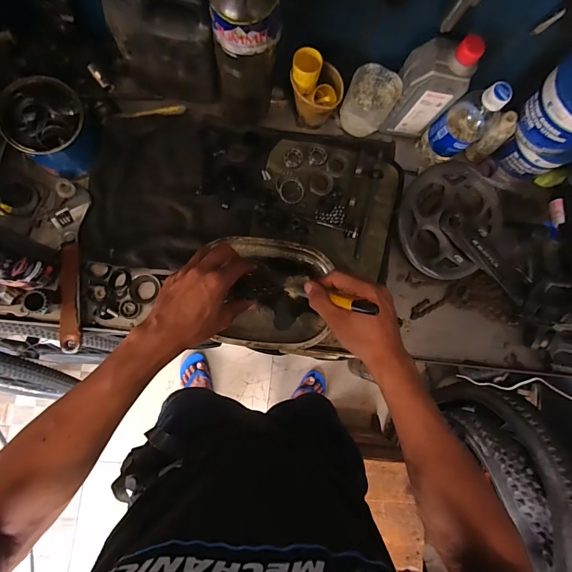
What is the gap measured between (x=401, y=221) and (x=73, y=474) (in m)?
0.51

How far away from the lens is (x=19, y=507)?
1.042 feet

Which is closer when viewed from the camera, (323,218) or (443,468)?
(443,468)

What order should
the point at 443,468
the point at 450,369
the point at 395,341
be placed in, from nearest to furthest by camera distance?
the point at 443,468
the point at 395,341
the point at 450,369

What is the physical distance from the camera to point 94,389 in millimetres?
361

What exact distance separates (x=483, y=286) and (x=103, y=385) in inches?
22.14

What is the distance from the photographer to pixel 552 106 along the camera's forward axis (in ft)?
1.59

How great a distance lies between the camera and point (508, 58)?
51.2cm

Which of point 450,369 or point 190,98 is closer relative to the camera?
point 190,98

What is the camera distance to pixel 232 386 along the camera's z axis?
1361 millimetres

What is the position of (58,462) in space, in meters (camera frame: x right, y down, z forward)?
(-0.207, 0.160, 0.337)

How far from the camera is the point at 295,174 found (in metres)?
0.59

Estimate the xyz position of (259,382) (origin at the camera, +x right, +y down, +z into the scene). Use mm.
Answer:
(-97, 353, 1365)

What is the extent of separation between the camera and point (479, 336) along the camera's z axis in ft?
1.96

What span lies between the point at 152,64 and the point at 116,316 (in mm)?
350

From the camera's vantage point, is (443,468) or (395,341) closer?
(443,468)

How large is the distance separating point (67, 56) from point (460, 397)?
4.289ft

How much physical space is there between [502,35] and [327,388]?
1.16m

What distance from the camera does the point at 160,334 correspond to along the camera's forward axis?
1.269ft

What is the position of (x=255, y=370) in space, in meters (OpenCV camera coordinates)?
(-0.112, 0.310, 1.370)

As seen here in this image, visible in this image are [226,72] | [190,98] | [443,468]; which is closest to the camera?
[443,468]

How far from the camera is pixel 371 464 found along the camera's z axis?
3.317 ft

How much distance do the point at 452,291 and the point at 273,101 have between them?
16.82 inches
